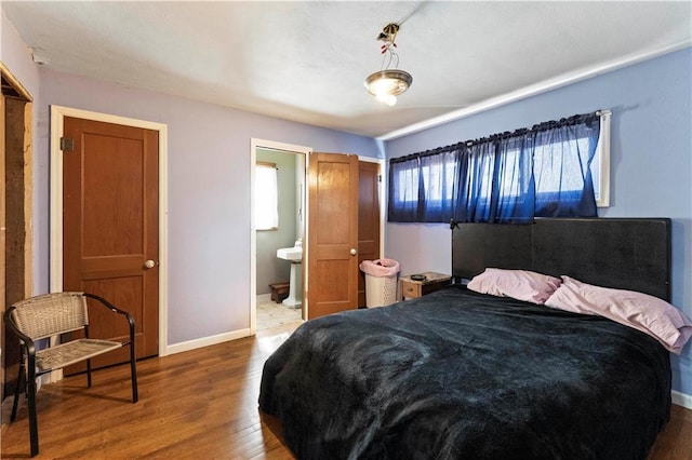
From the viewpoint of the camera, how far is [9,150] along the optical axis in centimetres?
225

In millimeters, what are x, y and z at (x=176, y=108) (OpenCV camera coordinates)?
(-1650, -1186, 3129)

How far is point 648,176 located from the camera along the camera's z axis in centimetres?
237

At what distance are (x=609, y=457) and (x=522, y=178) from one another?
91.1 inches

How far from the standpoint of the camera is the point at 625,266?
2.37 m

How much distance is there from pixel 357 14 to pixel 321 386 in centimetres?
212

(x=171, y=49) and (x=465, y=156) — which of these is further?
(x=465, y=156)

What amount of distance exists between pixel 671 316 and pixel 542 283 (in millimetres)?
776

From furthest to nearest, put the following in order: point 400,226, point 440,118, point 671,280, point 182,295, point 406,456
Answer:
point 400,226 > point 440,118 > point 182,295 > point 671,280 > point 406,456

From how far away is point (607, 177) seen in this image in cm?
255

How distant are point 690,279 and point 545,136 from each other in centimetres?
147

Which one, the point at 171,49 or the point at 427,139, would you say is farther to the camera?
the point at 427,139

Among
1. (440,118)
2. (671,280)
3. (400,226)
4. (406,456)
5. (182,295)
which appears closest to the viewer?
(406,456)

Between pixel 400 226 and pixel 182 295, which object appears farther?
pixel 400 226

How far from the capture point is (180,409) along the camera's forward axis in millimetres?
2230

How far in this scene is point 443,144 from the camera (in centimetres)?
387

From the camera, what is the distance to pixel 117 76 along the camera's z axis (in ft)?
8.86

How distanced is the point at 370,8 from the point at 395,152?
9.30ft

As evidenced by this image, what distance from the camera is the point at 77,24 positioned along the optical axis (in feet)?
6.64

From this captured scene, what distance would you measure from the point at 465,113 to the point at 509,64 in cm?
107

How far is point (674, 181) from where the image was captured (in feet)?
7.41

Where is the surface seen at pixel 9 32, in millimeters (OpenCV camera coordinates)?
(-2096, -1228, 1997)

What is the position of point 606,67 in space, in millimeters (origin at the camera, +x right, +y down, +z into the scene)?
(2035, -1274, 2512)
